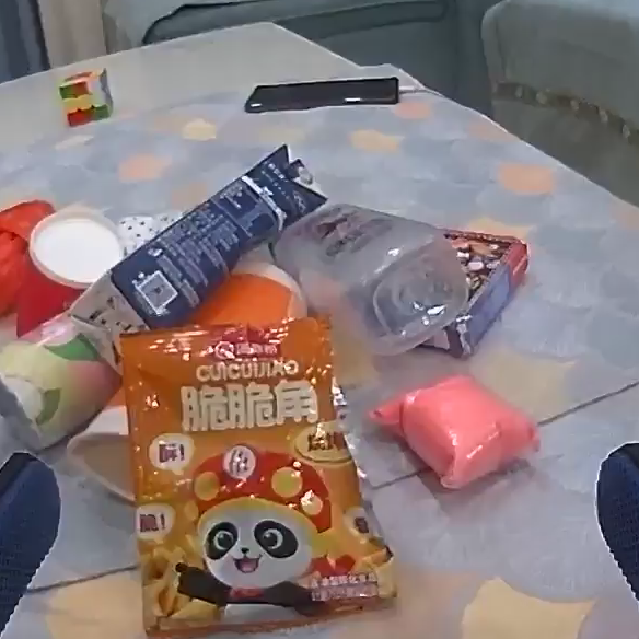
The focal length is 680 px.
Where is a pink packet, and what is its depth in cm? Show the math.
Pixel: (455, 429)
Opposite edges: (419, 464), (491, 392)
Size in pixels = √((491 − 419)² + (464 − 392)²) = 102 px
Physical size ≈ 4.1 cm
Depth = focal length × physical size ÷ size in pixels = 680 × 4.1 ÷ 102 = 27.3 cm
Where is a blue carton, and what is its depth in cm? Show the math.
Pixel: (209, 243)
Opposite edges: (172, 223), (220, 283)
Size in pixels = √((220 − 172)² + (283 − 223)²) = 77 px
Physical size ≈ 3.3 cm
Depth = focal length × physical size ÷ size in pixels = 680 × 3.3 ÷ 77 = 29.1 cm
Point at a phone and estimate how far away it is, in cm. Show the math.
Pixel: (324, 92)
Opposite edges: (247, 99), (400, 90)
Size in pixels = √((400 − 247)² + (99 − 90)²) = 153 px
Physical size ≈ 16.5 cm
Depth = focal length × physical size ÷ size in pixels = 680 × 16.5 ÷ 153 = 73.3 cm
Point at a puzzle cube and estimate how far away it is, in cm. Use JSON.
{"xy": [83, 95], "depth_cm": 76.7}
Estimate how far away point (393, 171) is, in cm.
53.2
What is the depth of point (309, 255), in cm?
30.9
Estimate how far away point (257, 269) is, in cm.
31.7
